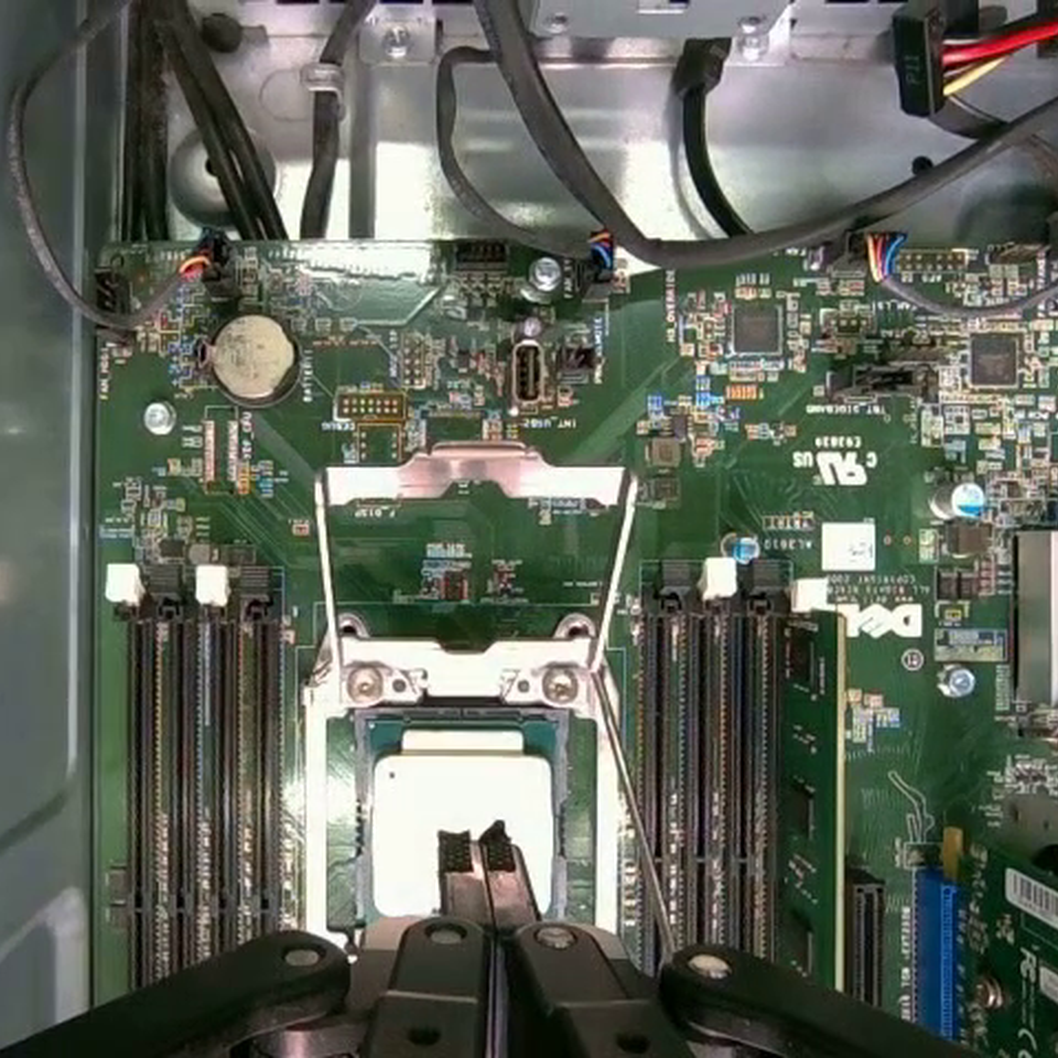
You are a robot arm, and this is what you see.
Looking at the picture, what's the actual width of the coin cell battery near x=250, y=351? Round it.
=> 2 centimetres
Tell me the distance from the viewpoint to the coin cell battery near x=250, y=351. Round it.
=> 21 centimetres
